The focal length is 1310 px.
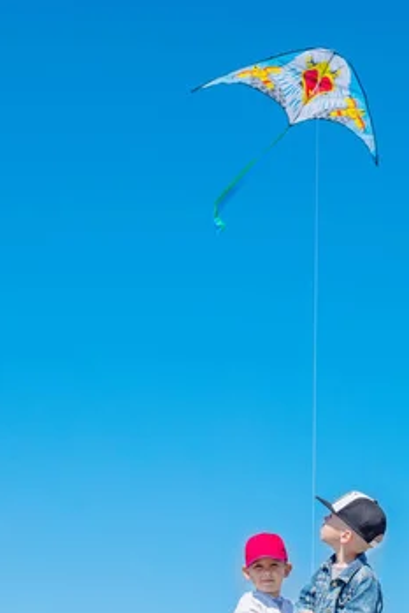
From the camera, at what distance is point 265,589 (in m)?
10.5

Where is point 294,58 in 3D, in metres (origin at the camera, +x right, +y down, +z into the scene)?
(1.00, -2.75, 14.68)

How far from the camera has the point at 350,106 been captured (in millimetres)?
14758

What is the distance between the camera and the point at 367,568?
33.0ft

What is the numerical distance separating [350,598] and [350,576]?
17 cm

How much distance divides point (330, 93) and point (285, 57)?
652 millimetres

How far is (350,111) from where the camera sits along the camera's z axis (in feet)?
48.4

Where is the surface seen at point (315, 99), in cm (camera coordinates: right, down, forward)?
(124, -232, 1479)

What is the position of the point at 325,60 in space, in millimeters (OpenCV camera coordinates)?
(1341, -2712, 14585)

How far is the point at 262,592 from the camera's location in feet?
34.5

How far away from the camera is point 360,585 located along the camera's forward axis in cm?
991

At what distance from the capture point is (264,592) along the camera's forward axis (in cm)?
1052

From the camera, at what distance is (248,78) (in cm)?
1504

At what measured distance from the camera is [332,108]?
14.8 m
